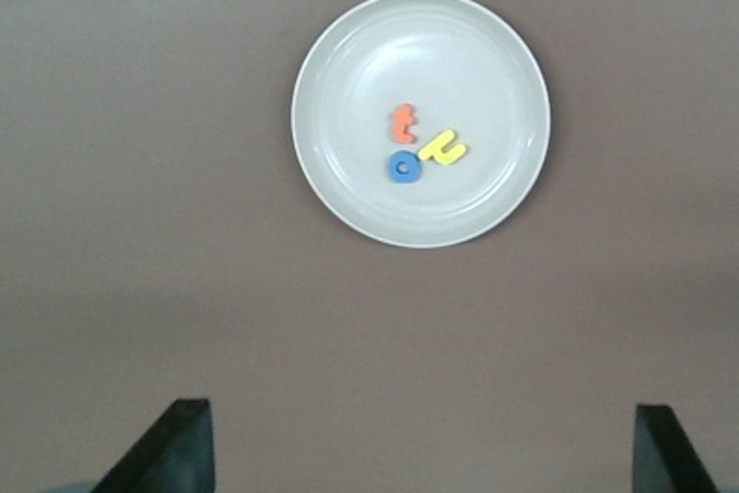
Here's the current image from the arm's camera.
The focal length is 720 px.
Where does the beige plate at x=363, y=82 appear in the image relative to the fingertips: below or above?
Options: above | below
above
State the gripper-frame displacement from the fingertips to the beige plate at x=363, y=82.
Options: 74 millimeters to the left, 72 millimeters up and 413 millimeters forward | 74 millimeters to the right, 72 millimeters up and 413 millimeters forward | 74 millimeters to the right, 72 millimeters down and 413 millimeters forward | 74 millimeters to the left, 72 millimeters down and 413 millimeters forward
74 millimeters to the left, 72 millimeters up and 413 millimeters forward
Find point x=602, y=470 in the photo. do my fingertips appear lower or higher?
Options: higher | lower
higher
